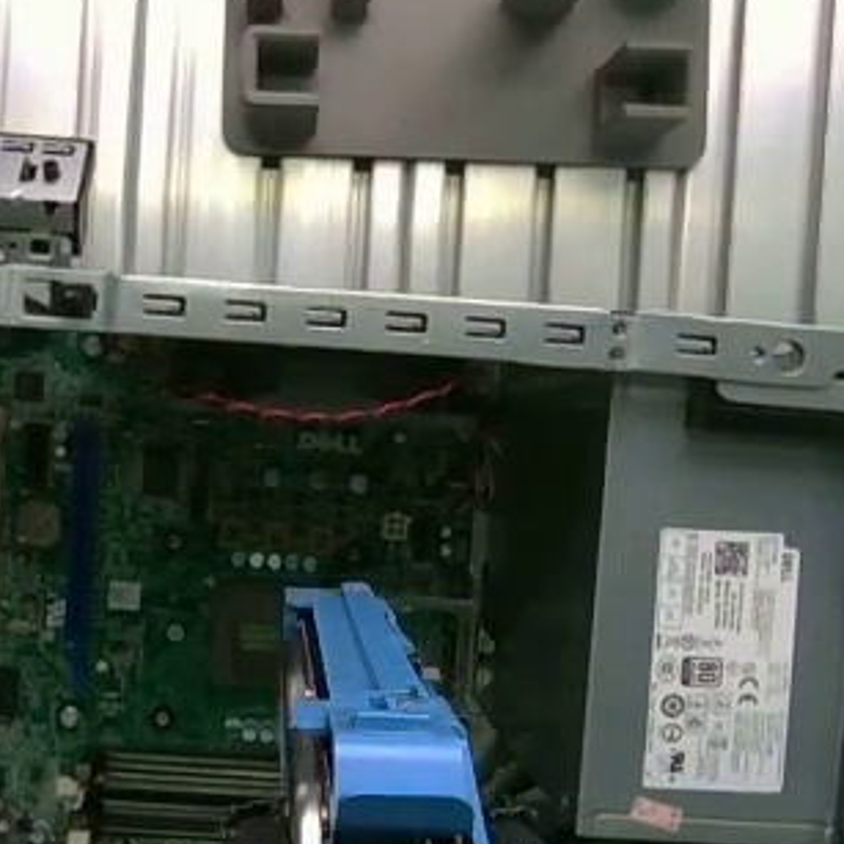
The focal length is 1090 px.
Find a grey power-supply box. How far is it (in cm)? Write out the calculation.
Location: (727, 636)
Edge pixels: (707, 840), (736, 434)
Apparent size = sqrt((736 - 707)**2 + (840 - 434)**2) = 407 px
Actual size ~ 12.1 cm
Depth = focal length * actual size / apparent size = 1090 * 12.1 / 407 = 32.4 cm
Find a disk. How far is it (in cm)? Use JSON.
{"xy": [380, 839], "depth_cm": 13.7}
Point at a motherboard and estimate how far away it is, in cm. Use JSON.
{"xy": [103, 608], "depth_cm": 45.4}
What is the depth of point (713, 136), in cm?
47.3
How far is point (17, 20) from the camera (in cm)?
46.2
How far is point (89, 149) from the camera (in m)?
0.344
